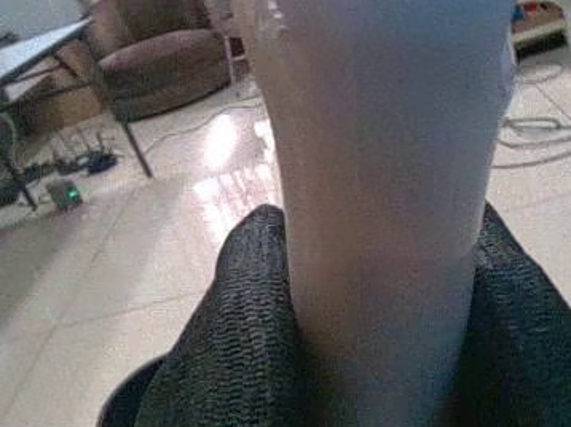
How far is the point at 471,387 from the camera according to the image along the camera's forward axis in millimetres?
72

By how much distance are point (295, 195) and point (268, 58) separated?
0.042 feet

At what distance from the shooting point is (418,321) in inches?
2.51

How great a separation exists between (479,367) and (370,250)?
2.1cm

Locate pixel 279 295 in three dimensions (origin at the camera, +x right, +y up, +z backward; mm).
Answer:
(0, -8, -68)

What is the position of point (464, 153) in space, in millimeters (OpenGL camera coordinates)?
(16, 5, -58)

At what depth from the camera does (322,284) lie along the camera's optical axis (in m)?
0.06

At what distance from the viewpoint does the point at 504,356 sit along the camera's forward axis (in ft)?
0.22

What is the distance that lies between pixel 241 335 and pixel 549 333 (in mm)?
31

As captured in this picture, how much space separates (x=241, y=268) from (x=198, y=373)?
0.01m

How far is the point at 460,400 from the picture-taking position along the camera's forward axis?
7.5cm

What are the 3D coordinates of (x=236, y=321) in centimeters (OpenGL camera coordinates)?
(-0.5, -1.1, -6.5)

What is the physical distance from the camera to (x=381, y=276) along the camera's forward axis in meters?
0.06

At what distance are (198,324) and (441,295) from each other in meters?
0.03

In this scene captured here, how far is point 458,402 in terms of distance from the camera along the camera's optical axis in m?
0.07

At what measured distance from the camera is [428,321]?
64 millimetres

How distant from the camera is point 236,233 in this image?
0.261 ft
